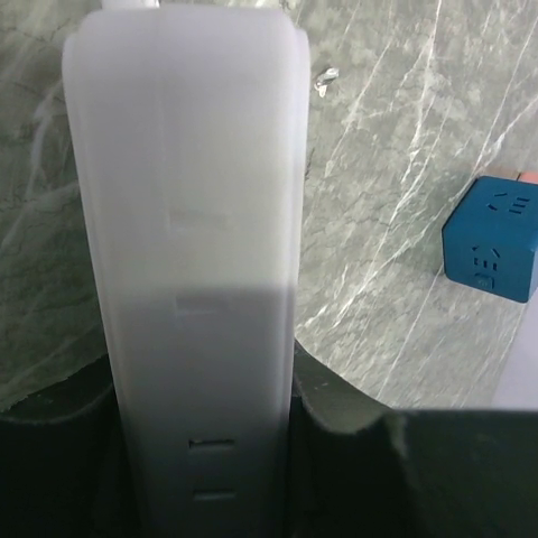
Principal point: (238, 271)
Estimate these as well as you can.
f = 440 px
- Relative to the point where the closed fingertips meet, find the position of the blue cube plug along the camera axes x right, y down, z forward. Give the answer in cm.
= (17.8, -4.2, 13.4)
